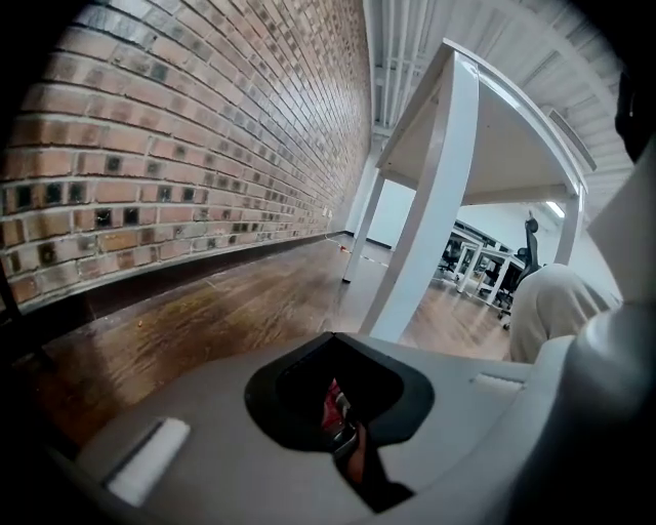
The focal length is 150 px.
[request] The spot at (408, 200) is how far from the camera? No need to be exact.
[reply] 345 cm
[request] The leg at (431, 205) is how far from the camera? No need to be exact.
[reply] 17 cm
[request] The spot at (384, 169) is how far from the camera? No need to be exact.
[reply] 79 cm
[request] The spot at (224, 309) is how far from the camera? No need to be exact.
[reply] 44 cm
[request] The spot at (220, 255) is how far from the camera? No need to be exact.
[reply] 59 cm
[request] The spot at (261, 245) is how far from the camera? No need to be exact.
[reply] 87 cm
